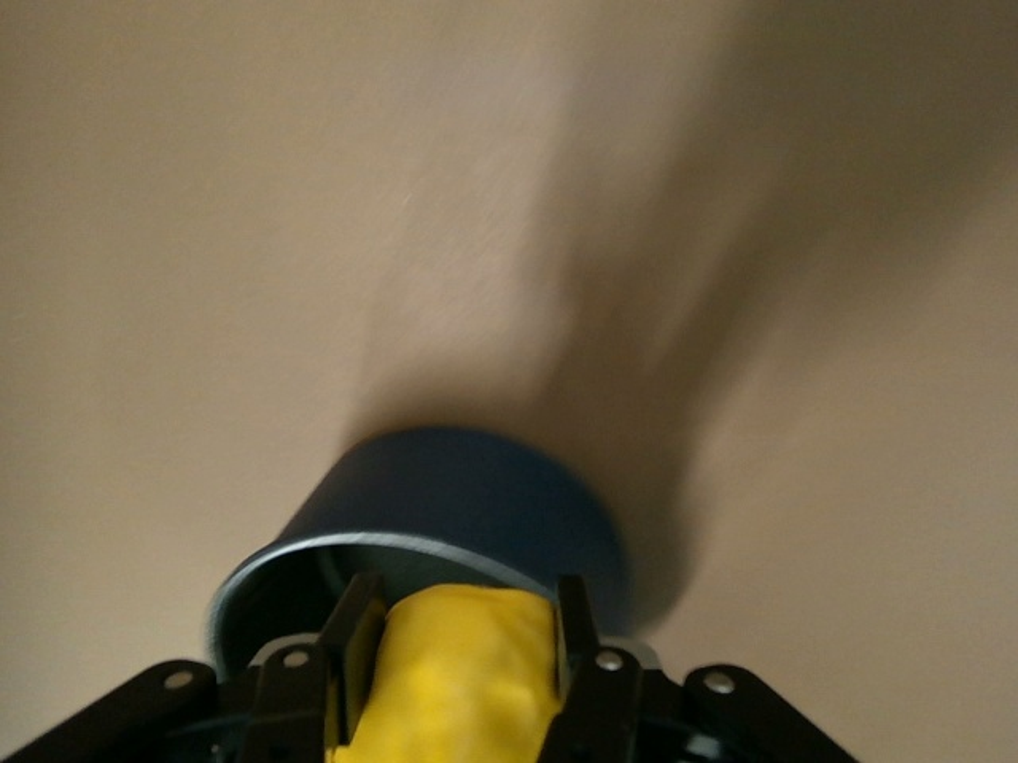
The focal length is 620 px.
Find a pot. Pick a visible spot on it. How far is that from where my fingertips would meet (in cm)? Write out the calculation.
Where the fingertips would meet: pixel (472, 608), depth ≈ 16.4 cm
Pot: pixel (463, 501), depth ≈ 22.1 cm
Forward = object depth − fingertip depth = 22.1 − 16.4 = 5.7 cm
Right of the fingertips ≈ -0.7 cm
Down from the fingertips ≈ -1.8 cm
Straight-line distance = √(forward² + right² + down²) = √(5.7² + (-0.7)² + (-1.8)²) = 6.0 cm
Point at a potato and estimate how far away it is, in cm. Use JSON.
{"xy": [452, 676], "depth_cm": 12.2}
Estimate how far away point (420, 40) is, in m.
0.210
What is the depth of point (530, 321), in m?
0.245
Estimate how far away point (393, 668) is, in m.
0.129
